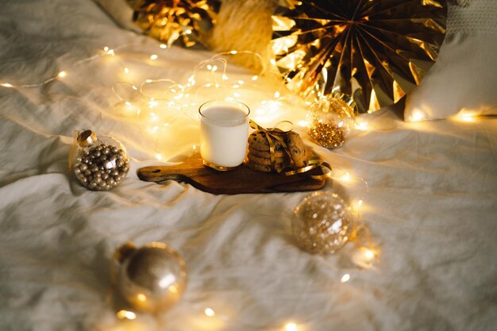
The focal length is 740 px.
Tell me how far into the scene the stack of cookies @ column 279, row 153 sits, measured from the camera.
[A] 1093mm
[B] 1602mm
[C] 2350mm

A

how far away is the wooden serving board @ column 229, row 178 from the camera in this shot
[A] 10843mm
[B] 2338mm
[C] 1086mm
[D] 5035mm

C

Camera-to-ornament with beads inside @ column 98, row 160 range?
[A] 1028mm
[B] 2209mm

A

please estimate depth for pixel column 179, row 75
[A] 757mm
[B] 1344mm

B

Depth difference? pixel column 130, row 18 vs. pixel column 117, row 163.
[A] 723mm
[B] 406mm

B

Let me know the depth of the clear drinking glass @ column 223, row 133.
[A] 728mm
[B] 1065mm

B

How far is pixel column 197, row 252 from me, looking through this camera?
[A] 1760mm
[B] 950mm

B

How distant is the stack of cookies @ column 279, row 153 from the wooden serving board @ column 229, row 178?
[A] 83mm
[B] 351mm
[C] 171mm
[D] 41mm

A

